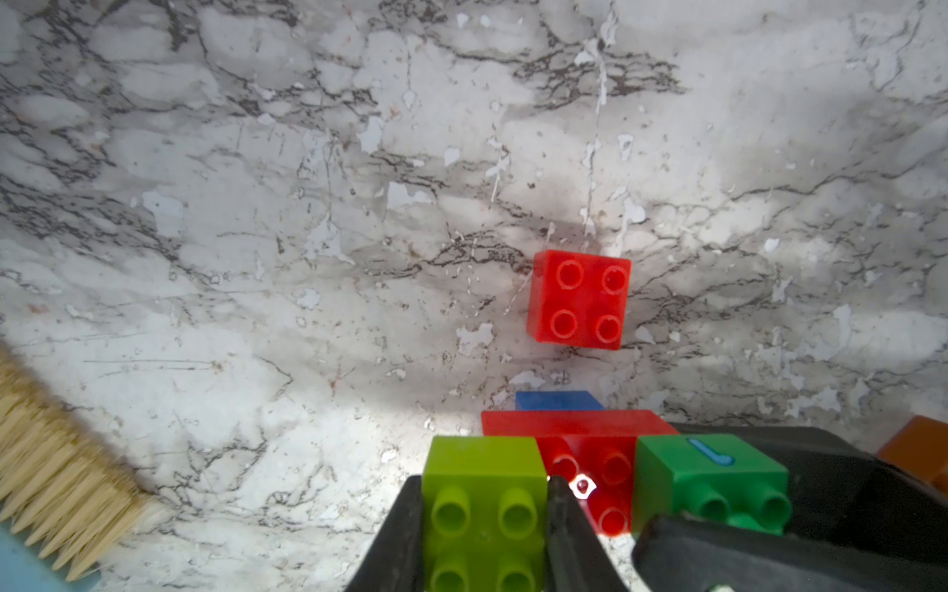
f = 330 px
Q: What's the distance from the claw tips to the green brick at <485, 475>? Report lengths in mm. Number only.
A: 23
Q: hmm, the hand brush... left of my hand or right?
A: left
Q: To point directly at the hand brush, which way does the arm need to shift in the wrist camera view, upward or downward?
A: down
